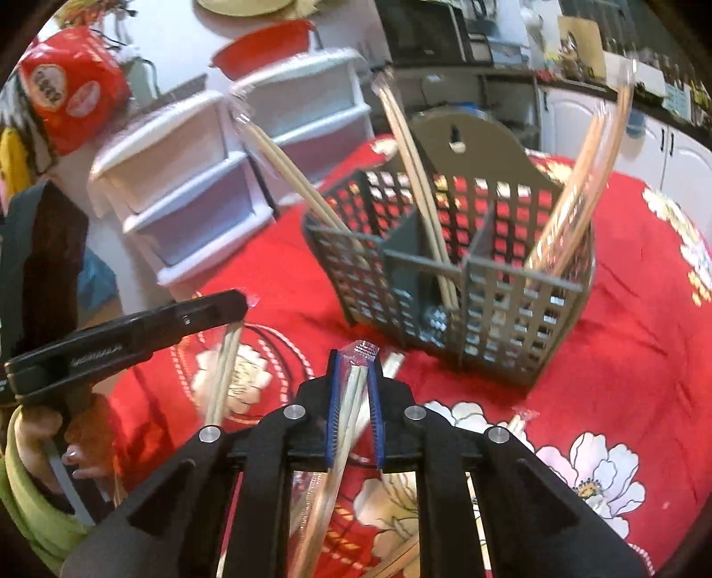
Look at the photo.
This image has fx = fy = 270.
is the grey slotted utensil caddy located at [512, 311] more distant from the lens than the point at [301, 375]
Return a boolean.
false
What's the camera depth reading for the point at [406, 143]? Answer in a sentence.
I'd say 16.1 cm.
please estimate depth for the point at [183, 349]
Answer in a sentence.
It's roughly 28.7 cm from the lens.
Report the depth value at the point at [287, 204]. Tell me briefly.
Somewhere near 66.6 cm.
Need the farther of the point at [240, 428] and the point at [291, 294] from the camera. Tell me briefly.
the point at [291, 294]
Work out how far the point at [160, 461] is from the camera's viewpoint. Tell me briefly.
About 18.0 cm.
